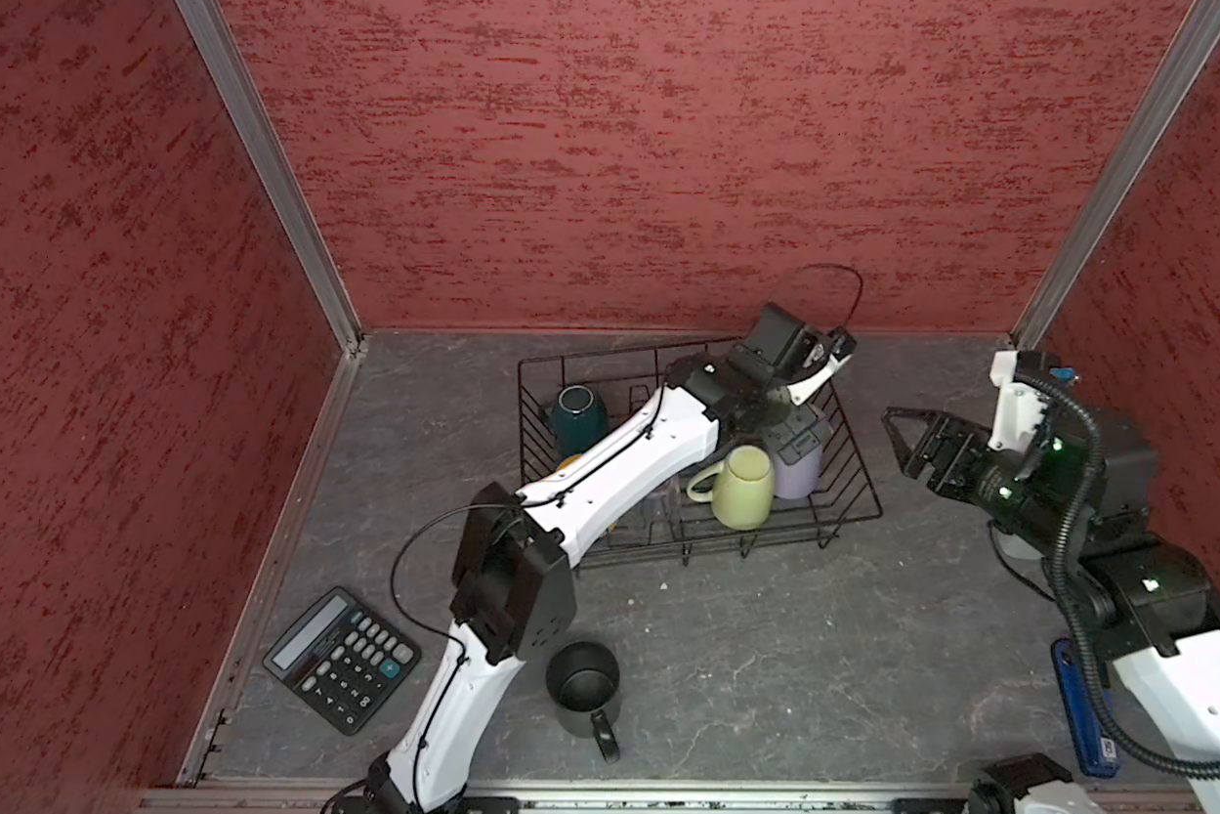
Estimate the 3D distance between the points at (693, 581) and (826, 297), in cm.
55.0
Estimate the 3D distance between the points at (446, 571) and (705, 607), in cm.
35.0
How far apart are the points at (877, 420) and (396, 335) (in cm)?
82.9
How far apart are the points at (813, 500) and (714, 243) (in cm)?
43.0
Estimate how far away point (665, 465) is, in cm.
60.5
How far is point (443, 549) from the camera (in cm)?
96.6
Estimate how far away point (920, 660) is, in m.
0.884
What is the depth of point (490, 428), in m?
1.110
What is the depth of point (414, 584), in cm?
94.0
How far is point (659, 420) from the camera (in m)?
0.606
